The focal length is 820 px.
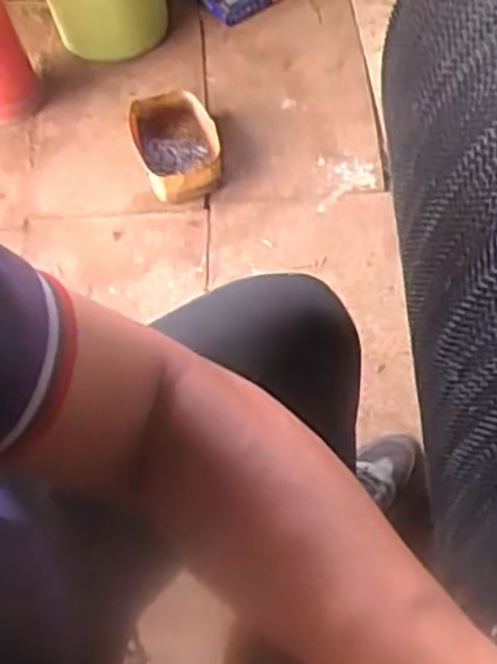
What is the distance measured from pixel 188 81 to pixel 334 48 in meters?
0.26

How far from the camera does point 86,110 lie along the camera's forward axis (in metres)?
1.35

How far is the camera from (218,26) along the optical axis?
4.762 ft

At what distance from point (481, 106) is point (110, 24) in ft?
3.16

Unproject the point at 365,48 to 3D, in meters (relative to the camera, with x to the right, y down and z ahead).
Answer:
(0.201, -0.485, 1.377)

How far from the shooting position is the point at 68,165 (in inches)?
51.33

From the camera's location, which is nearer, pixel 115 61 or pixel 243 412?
pixel 243 412

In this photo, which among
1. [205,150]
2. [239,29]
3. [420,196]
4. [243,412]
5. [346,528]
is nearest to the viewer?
[346,528]

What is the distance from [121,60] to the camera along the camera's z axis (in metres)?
1.43

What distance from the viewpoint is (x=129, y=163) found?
4.213 feet

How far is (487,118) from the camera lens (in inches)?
22.04

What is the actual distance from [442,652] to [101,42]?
1294mm

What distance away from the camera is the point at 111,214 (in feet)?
4.11

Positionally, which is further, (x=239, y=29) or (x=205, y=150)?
(x=239, y=29)

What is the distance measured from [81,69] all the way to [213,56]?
0.23 metres

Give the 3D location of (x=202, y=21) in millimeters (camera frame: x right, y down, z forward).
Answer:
(-80, -552, 1452)

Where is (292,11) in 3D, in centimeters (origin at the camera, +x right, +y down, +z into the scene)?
(8.0, -57.4, 144.9)

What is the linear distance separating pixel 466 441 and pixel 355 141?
858mm

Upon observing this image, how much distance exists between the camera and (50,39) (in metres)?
1.42

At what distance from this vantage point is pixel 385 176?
1249 mm

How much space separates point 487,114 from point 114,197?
79.8 cm

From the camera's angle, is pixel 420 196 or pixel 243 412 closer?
pixel 243 412

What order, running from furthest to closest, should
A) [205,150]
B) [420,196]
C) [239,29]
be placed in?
[239,29] → [205,150] → [420,196]
